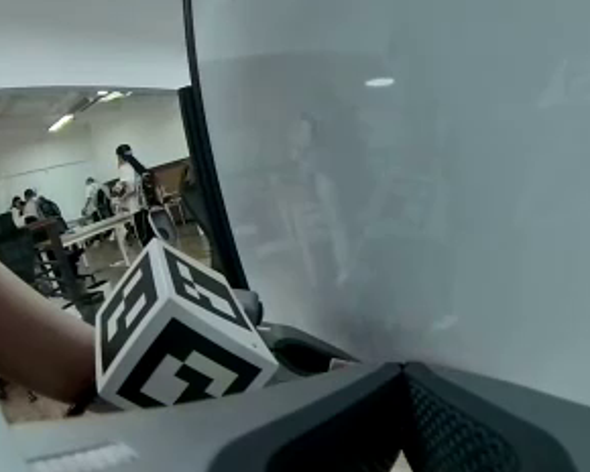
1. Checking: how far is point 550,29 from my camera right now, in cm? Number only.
8.0
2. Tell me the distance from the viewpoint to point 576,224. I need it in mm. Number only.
98
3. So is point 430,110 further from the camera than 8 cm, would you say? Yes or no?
Yes.
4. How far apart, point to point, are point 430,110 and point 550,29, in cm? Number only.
7.2
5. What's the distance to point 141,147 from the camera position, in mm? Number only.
4325
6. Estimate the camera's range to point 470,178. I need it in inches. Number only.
5.4
